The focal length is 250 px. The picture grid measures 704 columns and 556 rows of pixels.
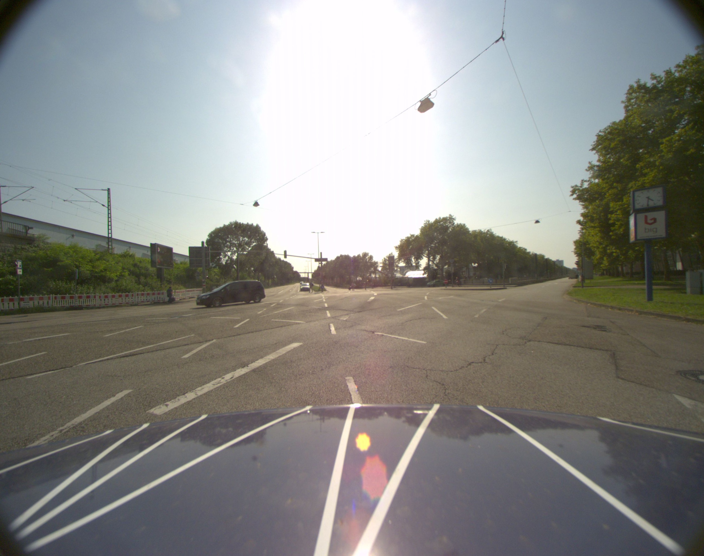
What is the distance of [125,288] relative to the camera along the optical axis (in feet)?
73.4

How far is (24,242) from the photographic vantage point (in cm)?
2173

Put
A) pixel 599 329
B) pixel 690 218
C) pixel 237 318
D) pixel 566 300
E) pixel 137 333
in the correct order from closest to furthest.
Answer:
pixel 599 329
pixel 137 333
pixel 237 318
pixel 566 300
pixel 690 218

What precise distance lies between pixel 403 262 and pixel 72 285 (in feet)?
185

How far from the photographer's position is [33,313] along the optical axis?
16342mm

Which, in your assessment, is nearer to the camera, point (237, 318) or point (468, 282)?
point (237, 318)

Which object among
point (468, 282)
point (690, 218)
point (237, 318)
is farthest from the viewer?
point (468, 282)

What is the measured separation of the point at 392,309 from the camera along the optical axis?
1185 cm

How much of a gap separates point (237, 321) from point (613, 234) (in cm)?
2657

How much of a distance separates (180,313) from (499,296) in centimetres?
2151

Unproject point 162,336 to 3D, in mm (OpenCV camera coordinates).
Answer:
(-5791, 1692, 7490)

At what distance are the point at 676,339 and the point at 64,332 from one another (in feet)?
61.6

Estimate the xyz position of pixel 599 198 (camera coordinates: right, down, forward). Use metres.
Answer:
(21.86, -7.36, 22.00)

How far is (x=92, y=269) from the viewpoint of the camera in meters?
22.1

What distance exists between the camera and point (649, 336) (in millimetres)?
6525

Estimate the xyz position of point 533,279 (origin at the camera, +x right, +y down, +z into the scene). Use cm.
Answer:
(3769, -25, 5162)

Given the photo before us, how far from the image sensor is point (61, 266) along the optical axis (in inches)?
811

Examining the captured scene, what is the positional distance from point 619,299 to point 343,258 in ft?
178

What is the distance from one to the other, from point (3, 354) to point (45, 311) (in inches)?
646

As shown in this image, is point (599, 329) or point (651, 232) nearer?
point (599, 329)

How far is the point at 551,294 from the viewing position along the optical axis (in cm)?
2063

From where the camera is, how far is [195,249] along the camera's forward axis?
1084 inches

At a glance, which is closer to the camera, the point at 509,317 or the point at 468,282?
the point at 509,317
